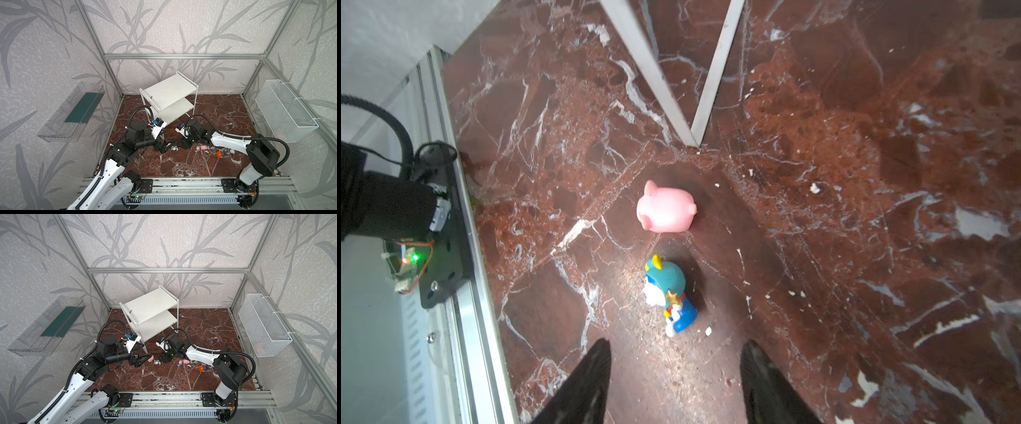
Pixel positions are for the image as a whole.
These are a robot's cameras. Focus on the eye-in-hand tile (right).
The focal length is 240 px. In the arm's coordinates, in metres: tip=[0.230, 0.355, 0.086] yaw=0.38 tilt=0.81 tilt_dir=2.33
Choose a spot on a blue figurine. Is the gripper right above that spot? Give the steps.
Blue figurine: pixel (670, 294)
Spot straight below the gripper: (711, 322)
Offset right in the image ≈ -0.019 m
Offset up in the image ≈ 0.018 m
Image right, in the arm's axes = (cos(yaw), sin(yaw)) = (cos(0.38), sin(0.38)) = (0.929, 0.371)
Image up, in the arm's axes = (-sin(yaw), cos(yaw)) = (-0.371, 0.929)
Move = offset right × image right + offset up × image up = -0.019 × (0.929, 0.371) + 0.018 × (-0.371, 0.929) = (-0.024, 0.010) m
Goal = tip + move = (0.230, 0.355) + (-0.024, 0.010) = (0.206, 0.365) m
Length of the move = √((-0.024)² + 0.010²) = 0.026 m
Lined up (within 0.02 m)? 0.026 ≥ 0.02, so no
